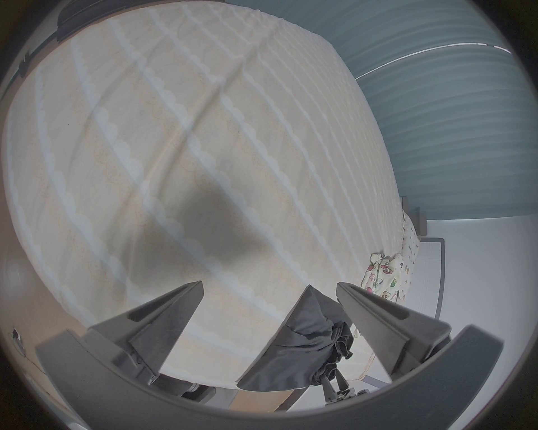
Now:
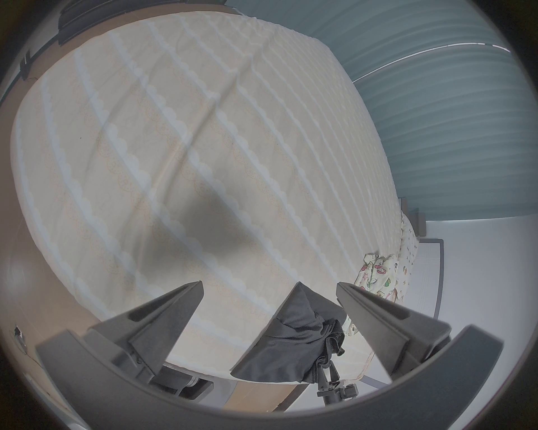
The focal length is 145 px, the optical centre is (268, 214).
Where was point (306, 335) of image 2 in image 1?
[317, 342]
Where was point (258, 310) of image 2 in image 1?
[267, 318]
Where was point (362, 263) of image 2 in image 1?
[369, 263]
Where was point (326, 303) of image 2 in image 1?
[335, 306]
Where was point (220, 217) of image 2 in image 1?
[225, 214]
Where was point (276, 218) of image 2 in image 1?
[286, 216]
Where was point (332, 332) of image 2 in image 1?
[341, 336]
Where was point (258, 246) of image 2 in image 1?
[268, 247]
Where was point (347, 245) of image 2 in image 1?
[355, 245]
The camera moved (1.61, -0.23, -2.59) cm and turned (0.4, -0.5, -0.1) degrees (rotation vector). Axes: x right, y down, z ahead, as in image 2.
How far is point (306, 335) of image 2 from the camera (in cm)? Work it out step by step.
Match in image 1: (317, 342)
Lens distortion: too large to triangulate
Estimated depth ≈ 22.0 cm
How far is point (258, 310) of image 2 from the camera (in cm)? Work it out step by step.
Match in image 1: (267, 318)
Lens distortion: too large to triangulate
Estimated depth ≈ 21.4 cm
